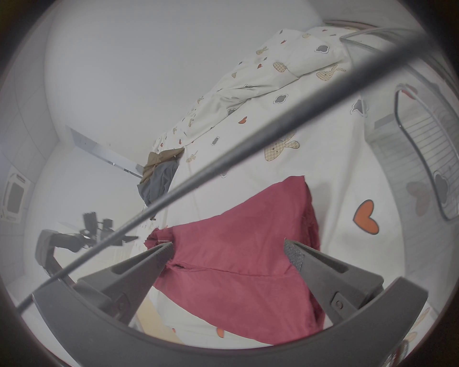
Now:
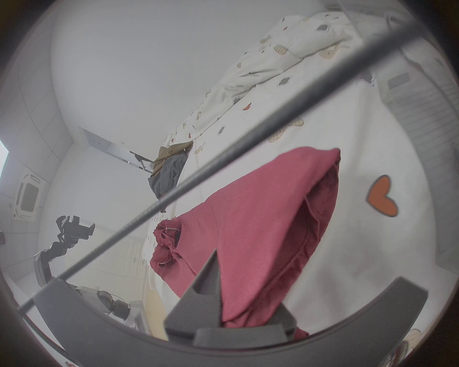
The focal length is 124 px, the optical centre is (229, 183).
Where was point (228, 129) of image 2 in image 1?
[223, 141]
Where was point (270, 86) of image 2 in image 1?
[266, 102]
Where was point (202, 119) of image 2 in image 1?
[195, 126]
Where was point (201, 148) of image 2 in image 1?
[194, 156]
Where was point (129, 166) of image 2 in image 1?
[115, 168]
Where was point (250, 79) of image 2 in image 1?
[246, 92]
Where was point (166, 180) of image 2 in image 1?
[156, 187]
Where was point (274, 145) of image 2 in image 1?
[271, 164]
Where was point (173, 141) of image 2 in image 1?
[162, 146]
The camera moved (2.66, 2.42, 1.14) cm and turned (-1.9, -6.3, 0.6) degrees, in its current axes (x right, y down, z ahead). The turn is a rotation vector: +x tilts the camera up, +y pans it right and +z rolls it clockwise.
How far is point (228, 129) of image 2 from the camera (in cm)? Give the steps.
Match in image 1: (223, 141)
Lens distortion: small
Without the rotation = (223, 141) rotated by (1.9, 6.3, -0.6) degrees = (236, 136)
Parallax in x = 236 - 228 = 8 px, too small to triangulate
Estimated depth ≈ 41.9 cm
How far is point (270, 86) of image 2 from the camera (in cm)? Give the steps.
Match in image 1: (266, 102)
Lens distortion: too large to triangulate
Estimated depth ≈ 30.5 cm
